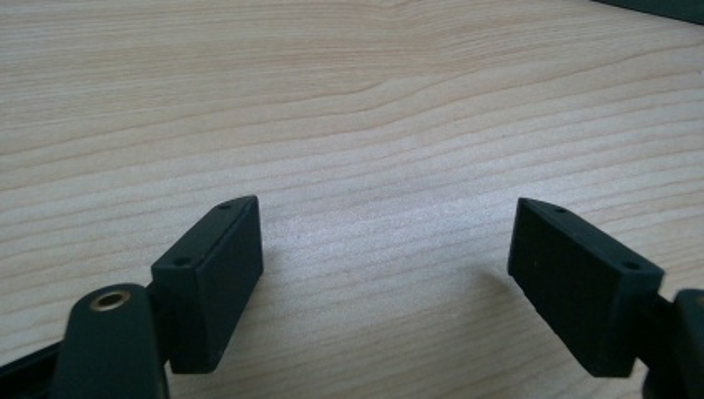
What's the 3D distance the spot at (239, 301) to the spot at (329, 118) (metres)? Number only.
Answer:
0.082
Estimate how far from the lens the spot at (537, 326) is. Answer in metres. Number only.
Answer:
0.106
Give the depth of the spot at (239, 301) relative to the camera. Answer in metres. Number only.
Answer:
0.079
